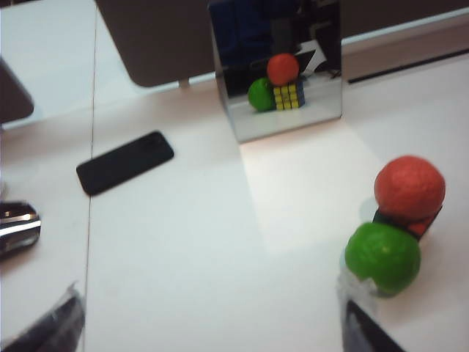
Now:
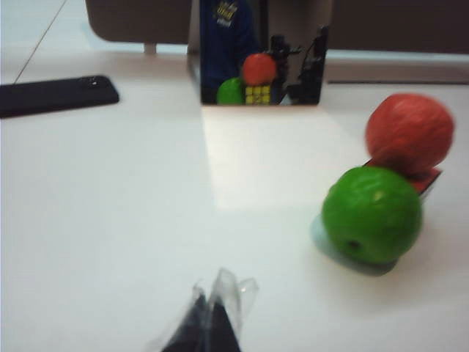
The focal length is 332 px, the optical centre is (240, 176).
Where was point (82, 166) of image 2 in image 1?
[165, 230]
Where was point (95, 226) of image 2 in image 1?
[188, 283]
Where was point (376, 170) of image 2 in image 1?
[381, 227]
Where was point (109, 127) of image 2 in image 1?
[174, 186]
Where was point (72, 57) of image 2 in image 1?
[124, 110]
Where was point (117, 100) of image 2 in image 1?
[173, 155]
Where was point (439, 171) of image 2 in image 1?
[440, 206]
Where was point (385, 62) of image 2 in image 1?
[408, 34]
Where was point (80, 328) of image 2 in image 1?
out of view
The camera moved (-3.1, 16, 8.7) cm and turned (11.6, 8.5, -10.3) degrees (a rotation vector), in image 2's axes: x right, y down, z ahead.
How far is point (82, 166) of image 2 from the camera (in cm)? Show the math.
Same point in image 1: (165, 230)
Lens distortion: small
Corrected for the turn = (165, 230) rotated by (-11.6, -8.5, 10.3) degrees = (90, 286)
Parallax in y = 286 - 166 = 120 px
Pixels from centre = 286 - 176 = 110 px
Depth = (focal length * move down - pixels from centre * move ahead) / parallax = (332 * 16 - 110 * 8.7) / 120 = (5312 - 957) / 120 = 4355 / 120 = 36.3 cm
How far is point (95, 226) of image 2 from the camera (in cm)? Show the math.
Same point in image 1: (188, 283)
Lens distortion: small
Corrected for the turn = (188, 283) rotated by (-11.6, -8.5, 10.3) degrees = (101, 352)
Parallax in y = 352 - 226 = 126 px
Pixels from centre = 352 - 176 = 176 px
Depth = (focal length * move down - pixels from centre * move ahead) / parallax = (332 * 16 - 176 * 8.7) / 126 = (5312 - 1531.2) / 126 = 3780.8 / 126 = 30.0 cm
